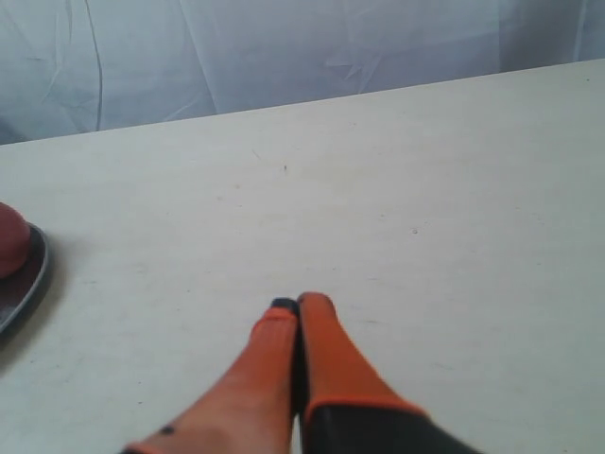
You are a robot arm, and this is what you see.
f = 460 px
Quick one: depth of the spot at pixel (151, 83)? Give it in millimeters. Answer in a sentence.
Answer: The distance from the camera to the spot at pixel (151, 83) is 760 mm.
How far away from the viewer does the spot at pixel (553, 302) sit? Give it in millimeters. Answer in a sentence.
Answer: Relative to the camera, the spot at pixel (553, 302) sits at a depth of 317 mm.
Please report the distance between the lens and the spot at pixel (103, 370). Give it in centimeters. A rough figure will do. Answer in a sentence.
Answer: Along the camera's viewing axis, the spot at pixel (103, 370) is 34 cm out.
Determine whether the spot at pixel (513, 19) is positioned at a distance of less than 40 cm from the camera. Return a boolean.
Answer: False
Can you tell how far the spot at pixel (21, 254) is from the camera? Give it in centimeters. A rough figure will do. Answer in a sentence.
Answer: The z-distance from the camera to the spot at pixel (21, 254) is 44 cm.
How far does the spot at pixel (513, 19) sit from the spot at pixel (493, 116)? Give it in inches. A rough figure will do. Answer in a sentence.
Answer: The real-world distance between the spot at pixel (493, 116) and the spot at pixel (513, 19) is approximately 9 in.
